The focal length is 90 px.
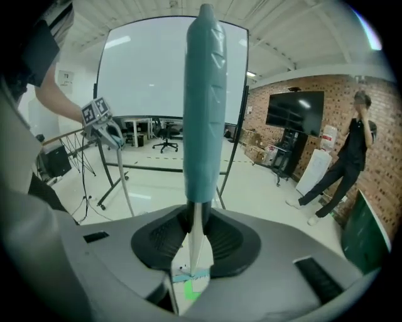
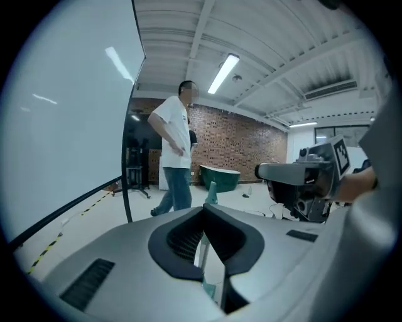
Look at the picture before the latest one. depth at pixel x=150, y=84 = 49.5 centimeters
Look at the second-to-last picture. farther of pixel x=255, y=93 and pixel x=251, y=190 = pixel x=255, y=93
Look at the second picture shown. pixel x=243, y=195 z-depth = 215.1 centimeters
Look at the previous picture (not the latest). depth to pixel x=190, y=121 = 5.6 centimeters
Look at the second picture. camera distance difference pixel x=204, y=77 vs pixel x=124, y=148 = 140.8 centimeters
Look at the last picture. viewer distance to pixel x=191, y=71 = 151.7 centimeters
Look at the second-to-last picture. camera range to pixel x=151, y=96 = 53.4 centimeters
